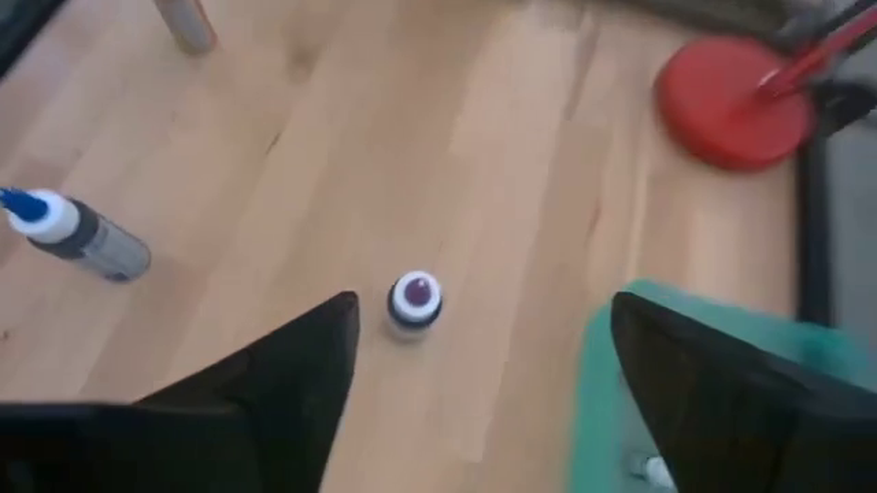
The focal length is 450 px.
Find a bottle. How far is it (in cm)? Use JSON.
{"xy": [62, 226], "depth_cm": 25.1}
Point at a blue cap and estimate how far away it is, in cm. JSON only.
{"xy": [22, 204], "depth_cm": 23.4}
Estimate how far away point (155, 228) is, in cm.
34.9
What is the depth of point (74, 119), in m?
0.370
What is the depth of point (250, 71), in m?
0.406
